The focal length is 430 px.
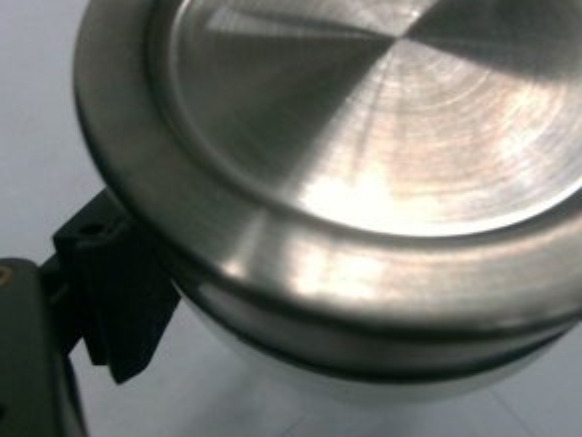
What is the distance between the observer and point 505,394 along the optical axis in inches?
6.09

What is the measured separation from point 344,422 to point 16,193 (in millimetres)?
164

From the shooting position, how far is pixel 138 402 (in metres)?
0.154

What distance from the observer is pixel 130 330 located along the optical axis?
0.083 m

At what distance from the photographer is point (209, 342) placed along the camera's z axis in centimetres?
16.4

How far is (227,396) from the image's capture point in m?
0.155

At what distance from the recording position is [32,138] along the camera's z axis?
0.210 m

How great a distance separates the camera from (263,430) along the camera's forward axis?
149mm

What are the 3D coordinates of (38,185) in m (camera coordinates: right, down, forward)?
(-0.108, -0.014, 0.198)

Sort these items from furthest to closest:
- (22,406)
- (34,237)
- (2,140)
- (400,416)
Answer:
(2,140) > (34,237) > (400,416) > (22,406)

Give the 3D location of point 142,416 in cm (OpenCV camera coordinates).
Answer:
(-5.0, 6.7, 15.2)

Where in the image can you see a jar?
(354, 370)

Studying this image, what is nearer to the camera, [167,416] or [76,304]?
[76,304]

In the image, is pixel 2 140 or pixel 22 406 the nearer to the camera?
pixel 22 406

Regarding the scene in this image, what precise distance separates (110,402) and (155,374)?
0.016 metres

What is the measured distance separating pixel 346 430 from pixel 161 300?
0.304 feet

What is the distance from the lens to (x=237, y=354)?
0.532ft

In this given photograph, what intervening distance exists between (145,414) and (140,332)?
83 mm
